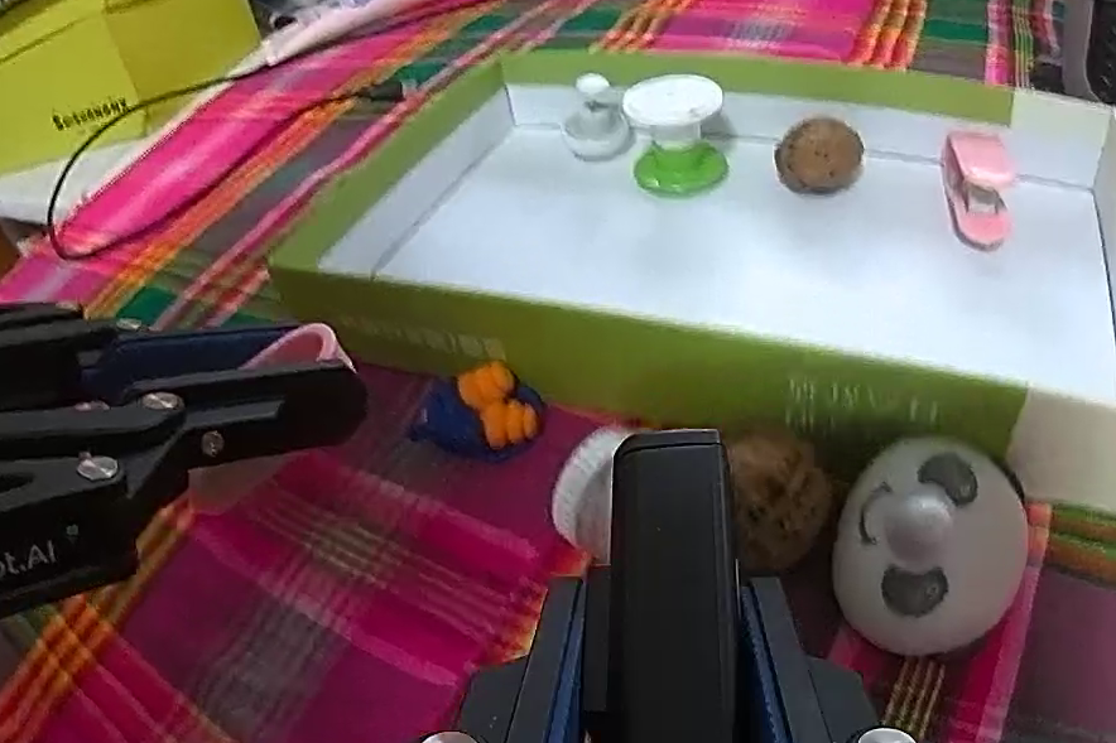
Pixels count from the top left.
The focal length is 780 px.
If air were blown at the yellow-green box seen at (x=131, y=29) from the photo's middle outward, which way would the yellow-green box seen at (x=131, y=29) be pushed, right or left?
[A] left [B] right
Answer: A
In the picture, is moving to the yellow-green box seen at (x=131, y=29) from the centre a move towards or away from the left edge?
[A] towards [B] away from
Answer: A
